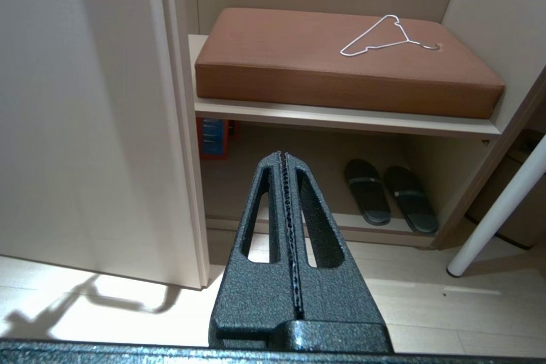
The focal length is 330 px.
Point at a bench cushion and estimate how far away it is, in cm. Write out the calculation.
Pixel: (329, 64)
Opposite edges: (202, 50), (493, 72)
Apparent size = √((493 − 202)² + (72 − 50)²) = 292 px
True size ≈ 65.4 cm
Distance = focal length × true size ÷ apparent size = 330 × 65.4 ÷ 292 = 73.9 cm
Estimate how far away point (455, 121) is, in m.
0.73
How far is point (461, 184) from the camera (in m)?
0.84
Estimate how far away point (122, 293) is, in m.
0.88
